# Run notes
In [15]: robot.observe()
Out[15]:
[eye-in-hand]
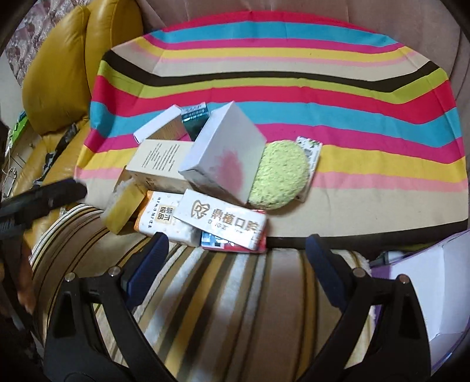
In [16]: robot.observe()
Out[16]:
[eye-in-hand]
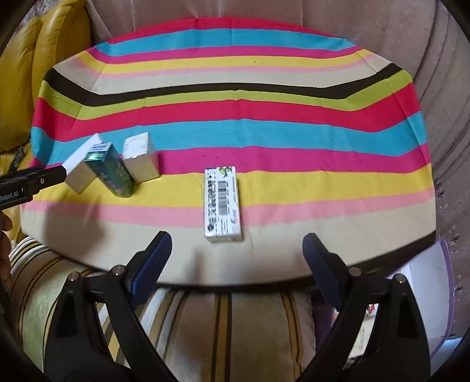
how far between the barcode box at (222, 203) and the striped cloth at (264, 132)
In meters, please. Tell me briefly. Looks like 0.145 meters.
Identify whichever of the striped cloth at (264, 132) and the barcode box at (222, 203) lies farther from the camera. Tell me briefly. It's the striped cloth.
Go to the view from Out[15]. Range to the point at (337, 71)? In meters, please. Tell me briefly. It's roughly 0.350 meters from the lens.
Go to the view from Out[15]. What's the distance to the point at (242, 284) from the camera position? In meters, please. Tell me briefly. Depth: 0.128 meters.
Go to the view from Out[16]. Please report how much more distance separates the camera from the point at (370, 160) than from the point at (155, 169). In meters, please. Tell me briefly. Approximately 0.046 meters.
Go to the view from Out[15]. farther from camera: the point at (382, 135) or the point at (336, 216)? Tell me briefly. The point at (382, 135).
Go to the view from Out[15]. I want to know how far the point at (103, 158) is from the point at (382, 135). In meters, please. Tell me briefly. I get 0.517 meters.
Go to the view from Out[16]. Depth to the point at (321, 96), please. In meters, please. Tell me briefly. About 0.349 meters from the camera.
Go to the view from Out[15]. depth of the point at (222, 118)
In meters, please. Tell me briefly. Roughly 0.160 meters from the viewpoint.
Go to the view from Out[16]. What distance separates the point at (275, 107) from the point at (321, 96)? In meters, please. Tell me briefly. Just about 0.146 meters.
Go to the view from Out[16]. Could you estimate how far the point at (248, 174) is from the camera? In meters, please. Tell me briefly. 0.217 meters from the camera.
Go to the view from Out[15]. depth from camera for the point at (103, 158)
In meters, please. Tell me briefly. Estimated at 0.287 meters.
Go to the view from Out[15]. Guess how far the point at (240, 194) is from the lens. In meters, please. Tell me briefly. Close to 0.169 meters.
